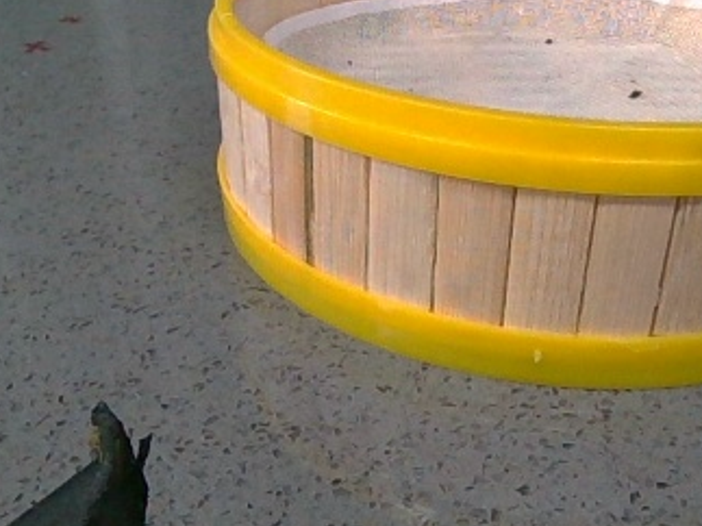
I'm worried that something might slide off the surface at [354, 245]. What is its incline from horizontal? 90°
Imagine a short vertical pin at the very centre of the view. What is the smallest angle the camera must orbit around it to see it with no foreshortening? 30°
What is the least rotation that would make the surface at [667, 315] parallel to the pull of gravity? 0°
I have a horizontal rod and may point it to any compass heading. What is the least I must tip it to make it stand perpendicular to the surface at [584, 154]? 22°
